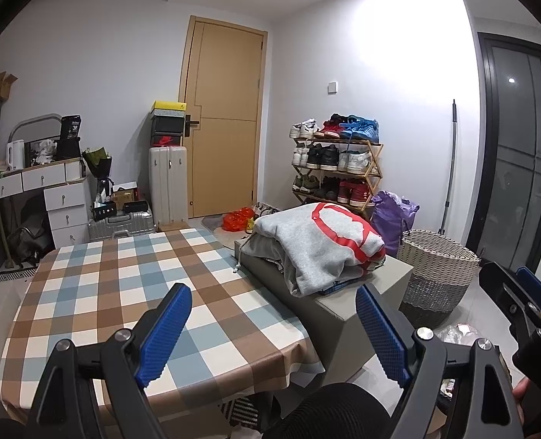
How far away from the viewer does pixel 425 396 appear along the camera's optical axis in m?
0.040

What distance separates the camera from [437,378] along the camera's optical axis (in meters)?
0.044

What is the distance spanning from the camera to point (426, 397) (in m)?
0.039

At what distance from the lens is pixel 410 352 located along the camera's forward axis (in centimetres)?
5.9

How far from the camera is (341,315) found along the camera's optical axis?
28.2cm

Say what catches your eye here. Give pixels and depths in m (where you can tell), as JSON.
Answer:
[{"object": "checked tabletop", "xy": [120, 288]}, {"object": "grey sweatshirt", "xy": [323, 248]}, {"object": "grey box-shaped stool", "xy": [346, 319], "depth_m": 0.274}]

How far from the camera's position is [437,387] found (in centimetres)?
4.1

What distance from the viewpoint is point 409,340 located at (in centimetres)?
6.4

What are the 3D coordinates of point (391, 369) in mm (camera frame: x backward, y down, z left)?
(-63, 53, -43)

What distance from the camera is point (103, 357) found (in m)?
0.052

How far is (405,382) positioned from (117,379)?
0.088 metres

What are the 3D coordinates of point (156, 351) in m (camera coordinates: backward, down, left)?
(-0.066, 0.046, 0.040)
